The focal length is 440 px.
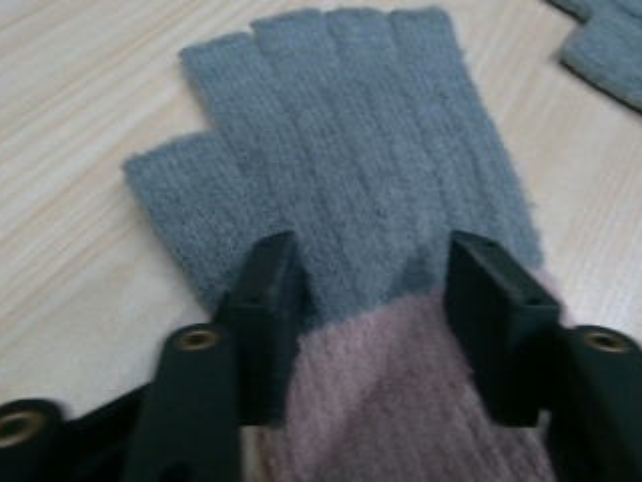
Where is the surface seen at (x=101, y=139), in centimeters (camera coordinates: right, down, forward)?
(-6.7, -3.1, 13.5)

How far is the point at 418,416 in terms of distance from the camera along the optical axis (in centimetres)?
8.7

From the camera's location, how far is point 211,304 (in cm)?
9.9

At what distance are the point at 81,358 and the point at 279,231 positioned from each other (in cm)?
5.9

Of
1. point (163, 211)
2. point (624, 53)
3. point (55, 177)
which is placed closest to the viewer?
point (163, 211)

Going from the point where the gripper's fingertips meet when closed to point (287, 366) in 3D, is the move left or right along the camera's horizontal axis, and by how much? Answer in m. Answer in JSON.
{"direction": "left", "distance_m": 0.020}

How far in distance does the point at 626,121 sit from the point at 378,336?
0.418 feet

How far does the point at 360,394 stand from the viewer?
89mm

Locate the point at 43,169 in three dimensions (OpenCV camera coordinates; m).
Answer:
(-0.082, -0.021, 0.130)

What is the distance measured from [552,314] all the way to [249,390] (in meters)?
0.050

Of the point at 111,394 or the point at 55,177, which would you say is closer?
the point at 111,394

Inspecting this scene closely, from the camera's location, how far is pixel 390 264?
3.99 inches

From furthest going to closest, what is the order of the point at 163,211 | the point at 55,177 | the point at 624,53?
the point at 624,53, the point at 55,177, the point at 163,211

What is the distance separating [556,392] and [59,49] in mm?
174

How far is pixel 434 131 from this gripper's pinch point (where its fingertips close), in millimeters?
47

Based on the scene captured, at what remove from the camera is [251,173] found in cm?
11.3

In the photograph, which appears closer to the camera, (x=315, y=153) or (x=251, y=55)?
(x=315, y=153)

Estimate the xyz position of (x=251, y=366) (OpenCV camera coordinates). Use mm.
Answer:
(-11, 20, 70)

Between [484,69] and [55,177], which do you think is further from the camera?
[484,69]

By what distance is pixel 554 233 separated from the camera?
0.427ft

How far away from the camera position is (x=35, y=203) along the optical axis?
4.92 inches

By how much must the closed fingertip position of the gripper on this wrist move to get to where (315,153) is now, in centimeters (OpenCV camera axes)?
(-1.5, -3.0, 0.3)

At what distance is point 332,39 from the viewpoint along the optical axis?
0.492ft

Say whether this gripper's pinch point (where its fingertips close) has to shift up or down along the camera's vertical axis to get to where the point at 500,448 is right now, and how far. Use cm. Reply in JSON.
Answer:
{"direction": "down", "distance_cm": 3.5}

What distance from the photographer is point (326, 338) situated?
0.312 ft

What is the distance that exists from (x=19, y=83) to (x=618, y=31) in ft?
0.693
